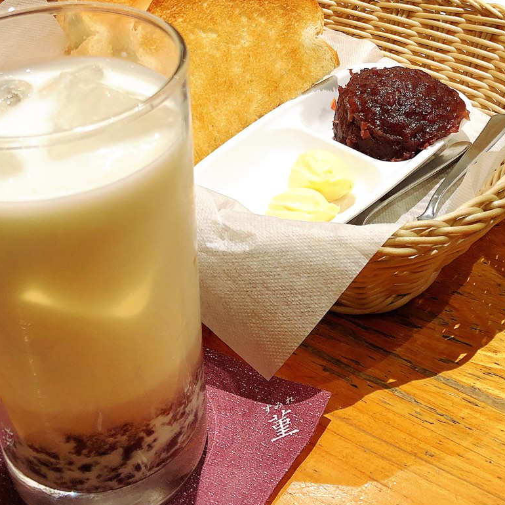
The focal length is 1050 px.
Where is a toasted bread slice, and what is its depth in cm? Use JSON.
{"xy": [244, 44], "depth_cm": 47.3}
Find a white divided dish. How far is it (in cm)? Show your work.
Position in the image: (300, 134)
Endpoints: (195, 166), (482, 127)
Span in the image = √((482 - 195)² + (166 - 127)²) = 290 px
True span ≈ 12.3 cm
Depth = focal length × true span / span in the image = 1050 × 12.3 / 290 = 44.5 cm
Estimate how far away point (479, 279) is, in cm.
39.8
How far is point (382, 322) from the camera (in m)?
0.38
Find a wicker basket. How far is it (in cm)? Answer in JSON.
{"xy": [475, 71], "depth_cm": 48.1}
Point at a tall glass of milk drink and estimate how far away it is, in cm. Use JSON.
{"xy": [67, 244], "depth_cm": 28.5}
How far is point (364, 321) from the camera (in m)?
0.38
